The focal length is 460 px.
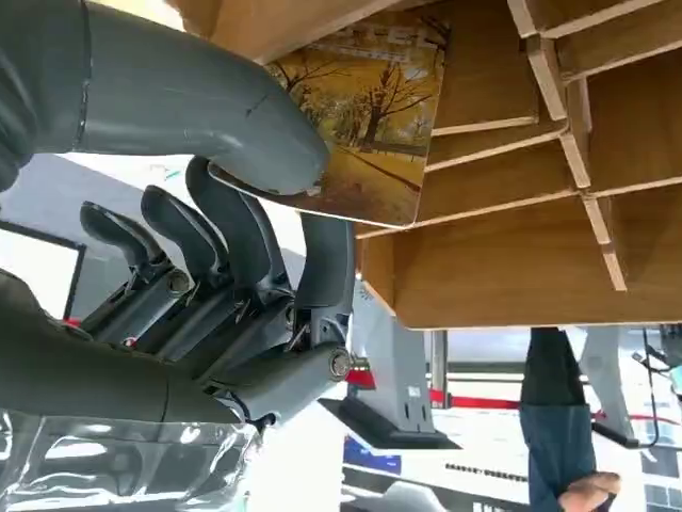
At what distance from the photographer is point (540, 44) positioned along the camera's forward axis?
117mm

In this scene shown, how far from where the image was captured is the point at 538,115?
5.36 inches

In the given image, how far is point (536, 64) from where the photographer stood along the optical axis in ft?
0.396

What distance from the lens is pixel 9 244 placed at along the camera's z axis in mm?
2743

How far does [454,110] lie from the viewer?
0.137m

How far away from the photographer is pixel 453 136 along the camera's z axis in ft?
0.499

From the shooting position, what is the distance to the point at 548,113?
0.135 metres

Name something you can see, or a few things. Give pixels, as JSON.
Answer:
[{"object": "wooden divider box", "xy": [669, 244]}, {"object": "card", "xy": [361, 118]}]

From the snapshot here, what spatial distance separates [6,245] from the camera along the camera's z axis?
107.72 inches
